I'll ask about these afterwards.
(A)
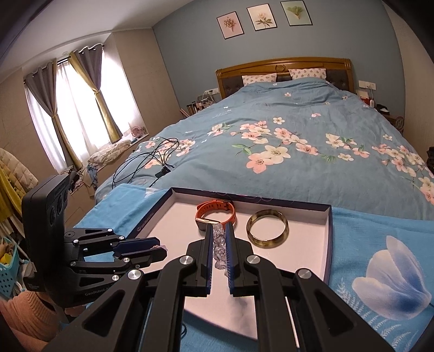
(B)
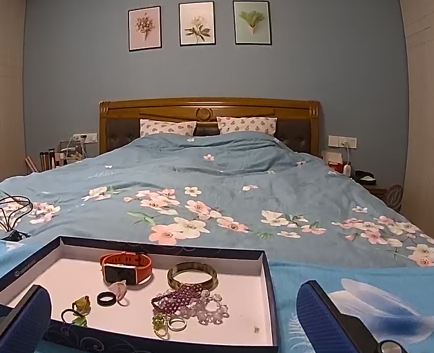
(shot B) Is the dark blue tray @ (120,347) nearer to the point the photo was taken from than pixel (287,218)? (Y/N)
Y
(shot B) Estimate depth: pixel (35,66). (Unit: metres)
2.50 m
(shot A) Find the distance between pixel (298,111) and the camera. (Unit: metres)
0.88 m
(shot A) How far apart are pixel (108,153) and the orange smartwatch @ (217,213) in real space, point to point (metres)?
2.18 m
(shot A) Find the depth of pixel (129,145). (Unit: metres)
2.09 m
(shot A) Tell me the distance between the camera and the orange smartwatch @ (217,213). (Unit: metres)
0.29 m
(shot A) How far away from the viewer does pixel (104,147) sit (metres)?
2.04 m
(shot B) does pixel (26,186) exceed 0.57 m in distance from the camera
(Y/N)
Y
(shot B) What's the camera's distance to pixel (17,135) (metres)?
2.54 m
